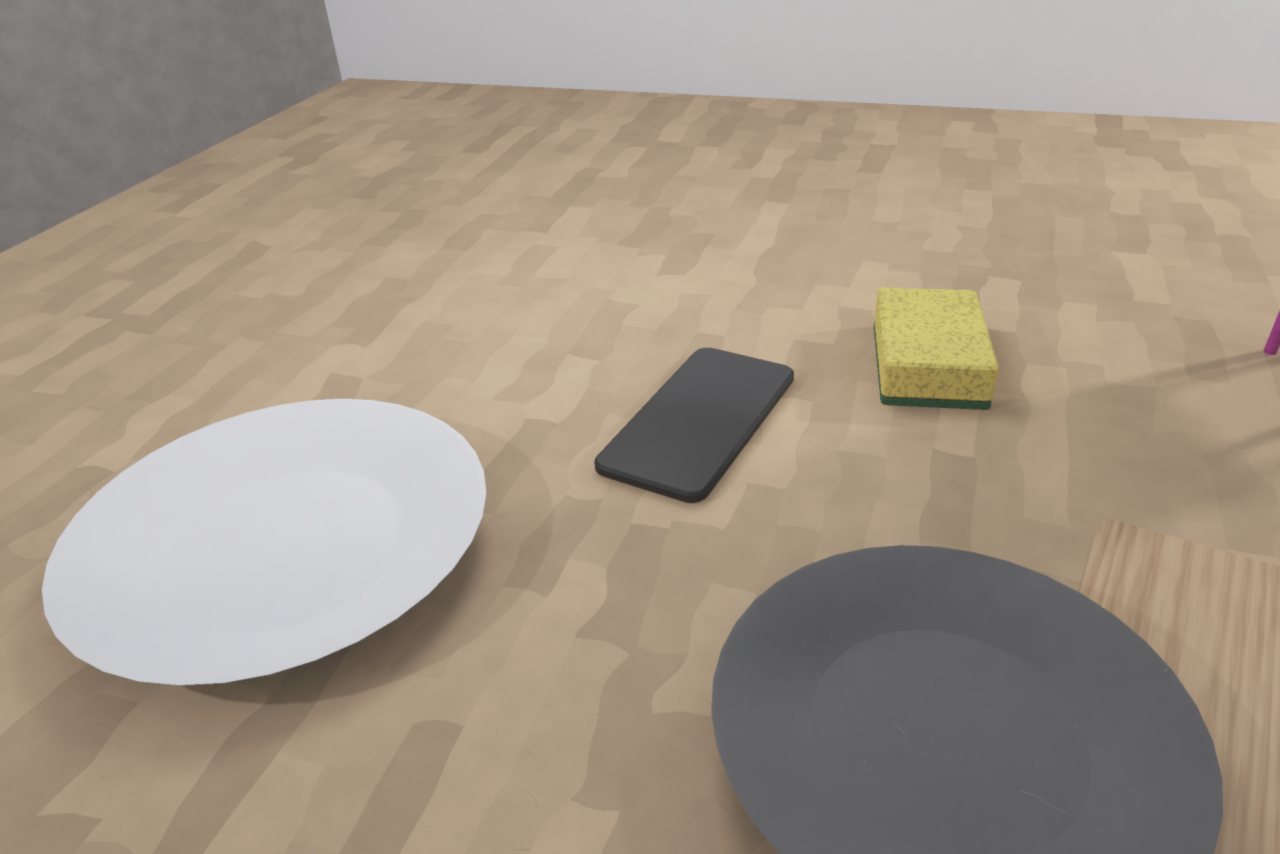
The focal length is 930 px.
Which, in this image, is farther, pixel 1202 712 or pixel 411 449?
pixel 411 449

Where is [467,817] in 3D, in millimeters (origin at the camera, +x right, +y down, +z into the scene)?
(-71, 160, 383)

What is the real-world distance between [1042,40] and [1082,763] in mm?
905

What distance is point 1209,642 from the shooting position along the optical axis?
1.437ft

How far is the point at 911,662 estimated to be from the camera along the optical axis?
43.1 cm

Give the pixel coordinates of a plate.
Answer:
[264, 541]

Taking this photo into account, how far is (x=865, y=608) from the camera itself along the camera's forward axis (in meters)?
0.453

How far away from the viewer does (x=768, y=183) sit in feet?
3.066

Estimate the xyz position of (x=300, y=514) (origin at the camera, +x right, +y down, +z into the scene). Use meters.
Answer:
(-0.196, 0.051, 0.540)

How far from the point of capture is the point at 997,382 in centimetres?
62.6

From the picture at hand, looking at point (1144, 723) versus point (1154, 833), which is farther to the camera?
point (1144, 723)

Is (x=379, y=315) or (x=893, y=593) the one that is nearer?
(x=893, y=593)

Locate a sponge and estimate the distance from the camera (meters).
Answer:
(933, 349), 0.601 meters

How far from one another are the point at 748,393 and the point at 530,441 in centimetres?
14.6

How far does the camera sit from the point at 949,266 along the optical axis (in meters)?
0.768

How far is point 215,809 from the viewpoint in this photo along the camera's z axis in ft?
1.284

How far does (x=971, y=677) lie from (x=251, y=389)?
0.507 metres

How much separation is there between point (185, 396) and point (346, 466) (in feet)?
0.558

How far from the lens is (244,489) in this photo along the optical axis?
0.561m
